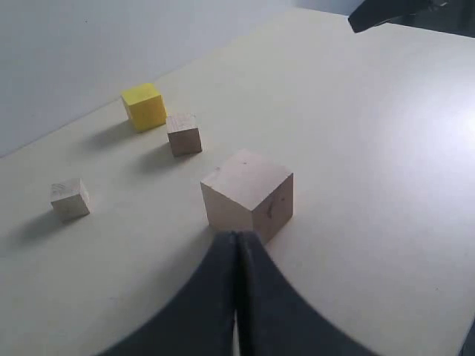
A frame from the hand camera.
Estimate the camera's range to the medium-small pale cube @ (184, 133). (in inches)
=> 22.7 in
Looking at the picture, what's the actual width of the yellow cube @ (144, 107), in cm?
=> 6.9 cm
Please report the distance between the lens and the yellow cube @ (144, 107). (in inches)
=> 25.3 in
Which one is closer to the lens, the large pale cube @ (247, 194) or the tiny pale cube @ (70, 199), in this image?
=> the large pale cube
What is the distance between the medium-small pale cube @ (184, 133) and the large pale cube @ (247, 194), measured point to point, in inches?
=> 8.3 in
